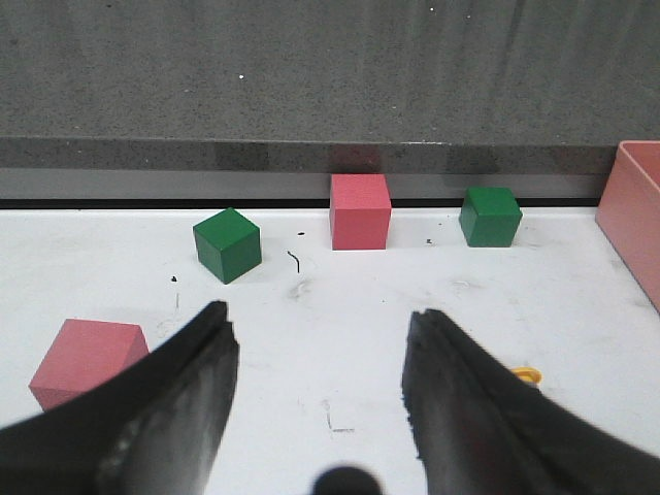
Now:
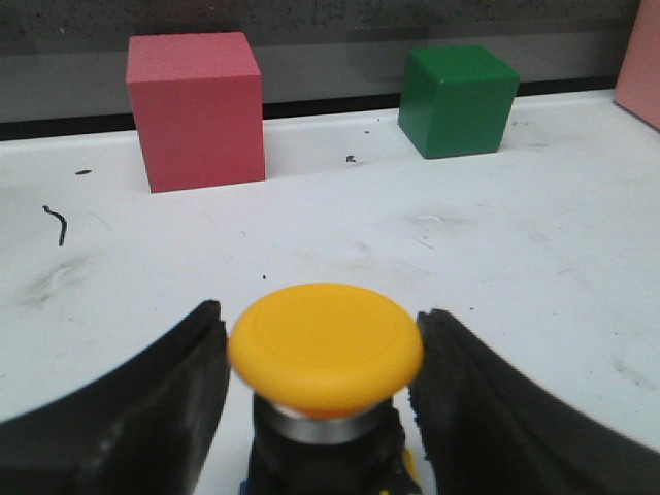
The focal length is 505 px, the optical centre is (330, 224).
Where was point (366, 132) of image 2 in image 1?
[440, 224]
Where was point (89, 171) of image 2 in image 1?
[303, 233]
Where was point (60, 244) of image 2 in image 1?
[298, 272]
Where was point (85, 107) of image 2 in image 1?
[299, 196]
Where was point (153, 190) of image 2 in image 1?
[333, 248]
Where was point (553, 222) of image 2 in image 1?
[524, 293]
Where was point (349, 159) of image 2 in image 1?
[428, 241]
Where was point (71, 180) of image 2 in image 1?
[296, 238]
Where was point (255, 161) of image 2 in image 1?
[381, 241]
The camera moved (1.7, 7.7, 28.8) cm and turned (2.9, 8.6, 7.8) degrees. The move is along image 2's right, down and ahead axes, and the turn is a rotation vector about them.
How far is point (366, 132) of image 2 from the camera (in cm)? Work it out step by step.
In image 1: (440, 224)
Lens distortion: small
Without the rotation = (440, 224) rotated by (-2.9, -8.6, -7.8) degrees = (364, 240)
Parallax in y = 240 − 132 = 108 px
Pixels from centre = 240 − 224 = 16 px
Depth = (focal length × move down − pixels from centre × move ahead) / parallax = (505 × 7.7 − 16 × 28.8) / 108 = (3888.5 − 460.8) / 108 = 3427.7 / 108 = 31.7 cm
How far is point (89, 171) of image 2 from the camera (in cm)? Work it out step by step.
In image 1: (303, 233)
Lens distortion: small
Without the rotation = (303, 233) rotated by (-2.9, -8.6, -7.8) degrees = (229, 268)
Parallax in x = 229 − 89 = 140 px
Pixels from centre = 229 − 330 = -101 px
Depth = (focal length × move right − pixels from centre × move ahead) / parallax = (505 × 1.7 − (-101) × 28.8) / 140 = (858.5 − (-2908.8)) / 140 = 3767.3 / 140 = 26.9 cm
